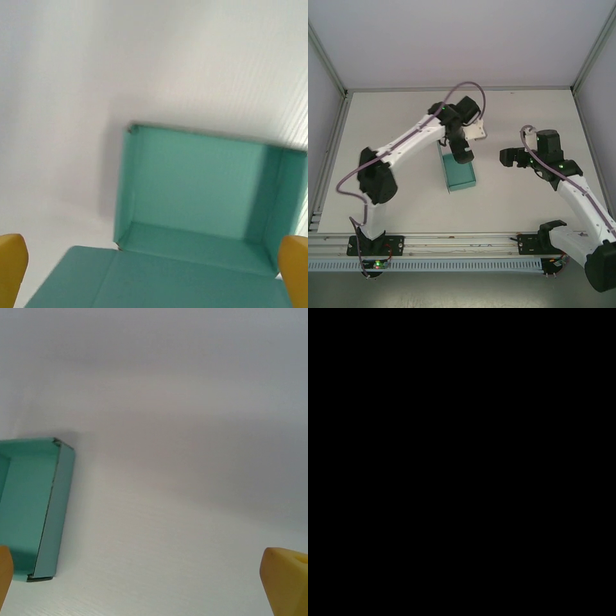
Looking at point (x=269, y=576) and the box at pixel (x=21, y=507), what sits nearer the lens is point (x=269, y=576).
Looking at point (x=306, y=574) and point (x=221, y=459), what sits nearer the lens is point (x=306, y=574).
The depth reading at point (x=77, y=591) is 24.6 cm.
